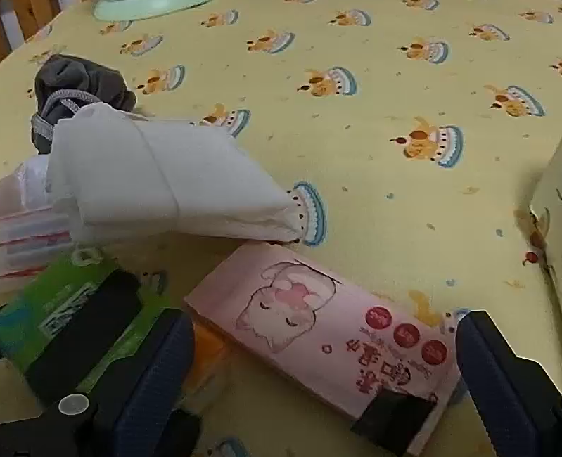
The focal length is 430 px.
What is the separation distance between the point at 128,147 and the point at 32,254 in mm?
69

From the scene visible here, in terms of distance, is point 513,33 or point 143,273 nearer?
point 143,273

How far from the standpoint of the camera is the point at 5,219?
17.4 cm

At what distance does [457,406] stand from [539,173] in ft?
0.424

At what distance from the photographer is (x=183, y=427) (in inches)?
4.37

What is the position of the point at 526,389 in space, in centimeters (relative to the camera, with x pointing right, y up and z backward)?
(4.9, -3.4, -7.4)

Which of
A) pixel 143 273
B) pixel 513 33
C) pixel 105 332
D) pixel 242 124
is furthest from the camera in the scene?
pixel 513 33

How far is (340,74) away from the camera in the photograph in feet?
0.864

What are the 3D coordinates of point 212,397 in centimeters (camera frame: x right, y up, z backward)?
(-2.3, -5.3, -12.9)

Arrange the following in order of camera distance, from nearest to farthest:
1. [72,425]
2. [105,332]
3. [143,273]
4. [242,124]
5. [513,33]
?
[72,425], [105,332], [143,273], [242,124], [513,33]

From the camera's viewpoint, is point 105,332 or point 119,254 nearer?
point 105,332

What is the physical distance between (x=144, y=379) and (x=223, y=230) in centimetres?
7.2

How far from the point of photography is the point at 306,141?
0.218 meters

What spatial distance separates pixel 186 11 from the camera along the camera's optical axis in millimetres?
386

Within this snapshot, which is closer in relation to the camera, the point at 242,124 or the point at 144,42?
the point at 242,124

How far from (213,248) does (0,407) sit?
11.2 cm

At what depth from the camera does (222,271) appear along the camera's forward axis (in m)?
0.158

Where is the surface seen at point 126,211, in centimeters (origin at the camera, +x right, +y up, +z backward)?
(-4.7, 0.5, -12.7)

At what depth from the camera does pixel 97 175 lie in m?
0.132

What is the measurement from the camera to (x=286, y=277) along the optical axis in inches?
5.95

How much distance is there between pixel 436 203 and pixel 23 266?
0.184 meters

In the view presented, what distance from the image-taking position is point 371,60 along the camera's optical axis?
27.7cm
